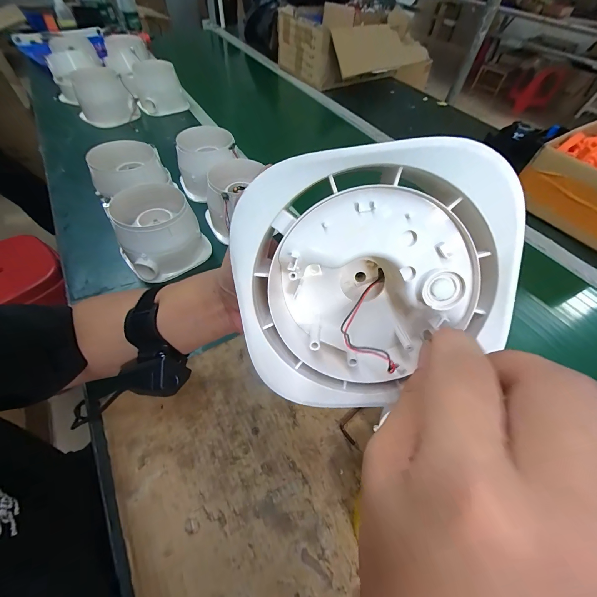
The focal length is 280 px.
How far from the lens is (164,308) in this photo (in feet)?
0.865

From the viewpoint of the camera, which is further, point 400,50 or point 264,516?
point 400,50

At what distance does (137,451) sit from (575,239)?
88.5 centimetres

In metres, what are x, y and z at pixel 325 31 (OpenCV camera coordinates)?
(0.088, -0.867, 0.898)

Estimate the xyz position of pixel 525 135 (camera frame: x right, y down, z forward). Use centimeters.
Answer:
(69.0, -49.7, 84.1)

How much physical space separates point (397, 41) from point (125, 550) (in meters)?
1.534

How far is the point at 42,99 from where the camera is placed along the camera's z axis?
94.4 cm

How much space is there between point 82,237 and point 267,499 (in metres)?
0.610

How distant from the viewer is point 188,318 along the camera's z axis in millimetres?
256

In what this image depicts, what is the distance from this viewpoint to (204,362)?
1.254 feet

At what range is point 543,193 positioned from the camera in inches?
24.10

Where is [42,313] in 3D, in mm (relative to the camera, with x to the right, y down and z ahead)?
(-251, 15, 270)

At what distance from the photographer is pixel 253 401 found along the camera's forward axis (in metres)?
0.357

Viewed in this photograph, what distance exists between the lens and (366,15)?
954mm

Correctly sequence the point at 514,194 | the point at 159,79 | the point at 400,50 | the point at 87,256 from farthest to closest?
the point at 400,50 > the point at 159,79 > the point at 87,256 > the point at 514,194

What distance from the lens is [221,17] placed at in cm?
147.2

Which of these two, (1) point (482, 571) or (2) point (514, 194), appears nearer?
(1) point (482, 571)

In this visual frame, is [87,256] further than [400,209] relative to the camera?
Yes

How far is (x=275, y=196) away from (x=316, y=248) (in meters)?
0.033

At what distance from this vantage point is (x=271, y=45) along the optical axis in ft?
3.894

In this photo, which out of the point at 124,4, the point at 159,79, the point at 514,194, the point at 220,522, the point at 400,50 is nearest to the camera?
the point at 514,194

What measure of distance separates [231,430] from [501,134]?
1099 millimetres

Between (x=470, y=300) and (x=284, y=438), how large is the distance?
0.275 meters
